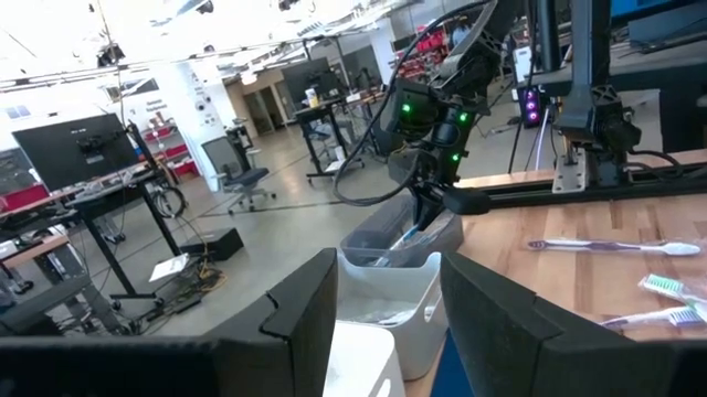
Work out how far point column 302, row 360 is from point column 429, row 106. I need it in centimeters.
It's about 46.8 cm.
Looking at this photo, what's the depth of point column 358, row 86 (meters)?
Somewhere near 5.236 m.
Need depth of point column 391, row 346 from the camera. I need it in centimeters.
32.1 cm.
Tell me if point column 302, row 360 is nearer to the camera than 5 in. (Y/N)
Y
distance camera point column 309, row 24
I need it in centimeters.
Point column 309, row 24 sits about 533.7 cm away.
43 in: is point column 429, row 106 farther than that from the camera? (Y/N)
N
